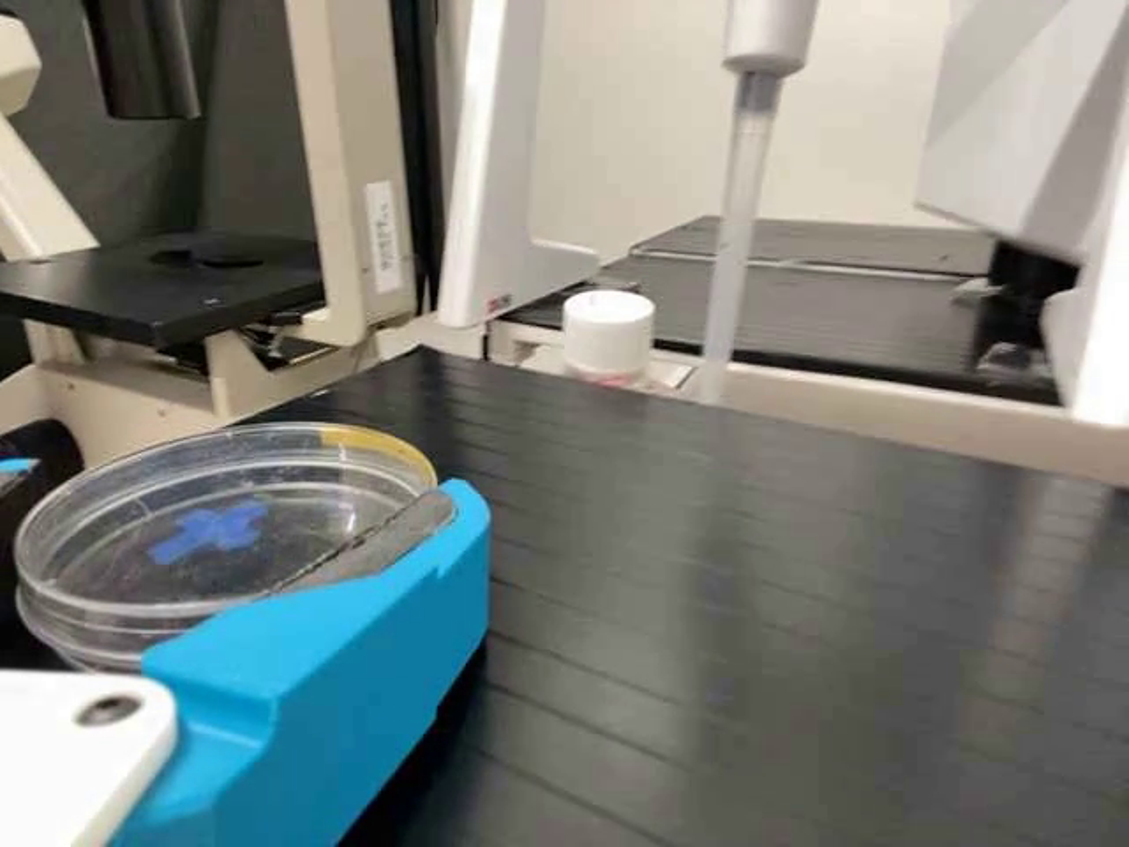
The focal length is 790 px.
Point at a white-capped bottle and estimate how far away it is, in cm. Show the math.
Location: (605, 337)
Edge pixels: (562, 332), (651, 341)
Size in pixels = √((651 − 562)² + (341 − 332)²) = 89 px
Real size ≈ 4.2 cm
Distance = focal length × real size ÷ size in pixels = 790 × 4.2 ÷ 89 = 37.3 cm
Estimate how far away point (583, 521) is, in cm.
25.1
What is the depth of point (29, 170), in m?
0.583
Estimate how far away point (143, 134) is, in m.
1.074
